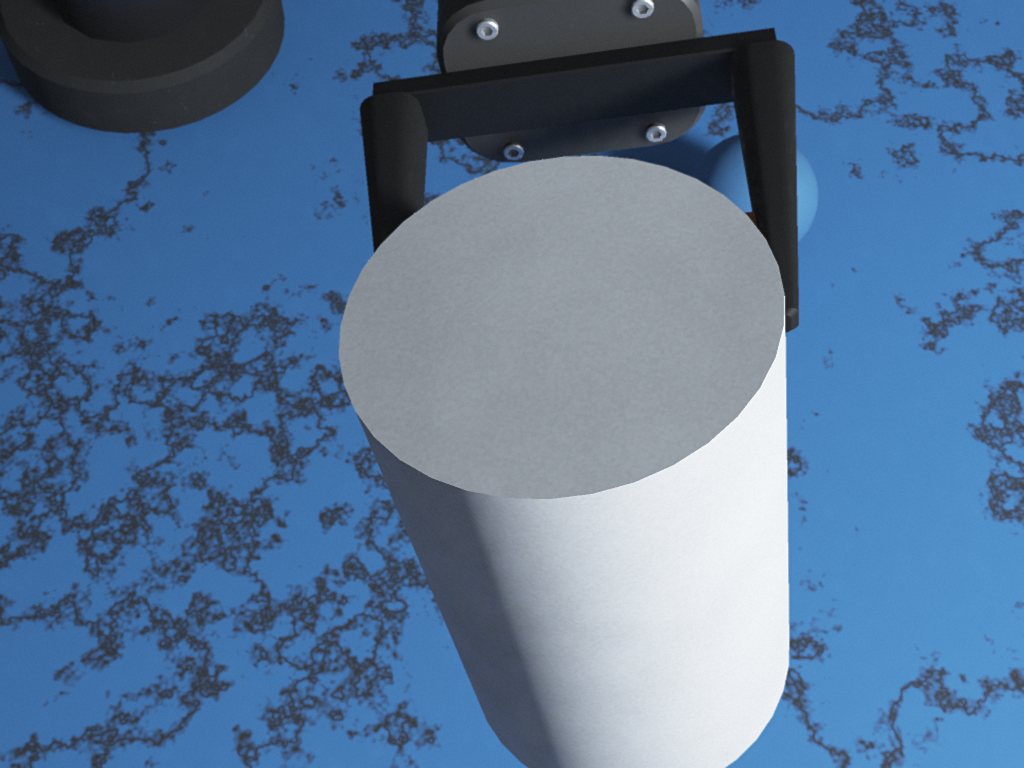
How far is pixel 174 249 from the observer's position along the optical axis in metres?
0.62

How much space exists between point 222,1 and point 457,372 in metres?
0.51

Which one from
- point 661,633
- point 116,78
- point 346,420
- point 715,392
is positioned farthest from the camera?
point 116,78

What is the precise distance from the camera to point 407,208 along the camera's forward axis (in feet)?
0.94

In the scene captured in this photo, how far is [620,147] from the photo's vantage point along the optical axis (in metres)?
0.33

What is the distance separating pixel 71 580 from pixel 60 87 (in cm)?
23.8

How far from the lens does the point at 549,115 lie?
1.018ft

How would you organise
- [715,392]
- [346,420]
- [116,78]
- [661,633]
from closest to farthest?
[715,392], [661,633], [346,420], [116,78]

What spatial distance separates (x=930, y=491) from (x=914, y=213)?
0.14 metres

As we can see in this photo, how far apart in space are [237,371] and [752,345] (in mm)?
425

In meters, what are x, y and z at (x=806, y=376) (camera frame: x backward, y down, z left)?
(-0.587, -0.003, -0.127)

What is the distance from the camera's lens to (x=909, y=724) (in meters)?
0.51

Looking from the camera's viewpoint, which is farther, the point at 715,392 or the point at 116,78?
the point at 116,78

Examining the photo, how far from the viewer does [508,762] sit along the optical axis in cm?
49.9

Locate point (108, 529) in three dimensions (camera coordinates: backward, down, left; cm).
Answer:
(-54.7, 5.8, 16.2)

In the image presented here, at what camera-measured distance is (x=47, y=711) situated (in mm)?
508

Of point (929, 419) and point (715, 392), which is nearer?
point (715, 392)

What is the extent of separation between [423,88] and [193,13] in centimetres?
37.9

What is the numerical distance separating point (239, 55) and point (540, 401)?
19.66 inches

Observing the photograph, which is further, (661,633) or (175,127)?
(175,127)

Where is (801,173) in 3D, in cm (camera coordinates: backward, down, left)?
(-58.0, -9.0, -12.3)

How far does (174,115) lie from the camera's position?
646 mm

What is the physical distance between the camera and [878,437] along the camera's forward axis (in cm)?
57.1
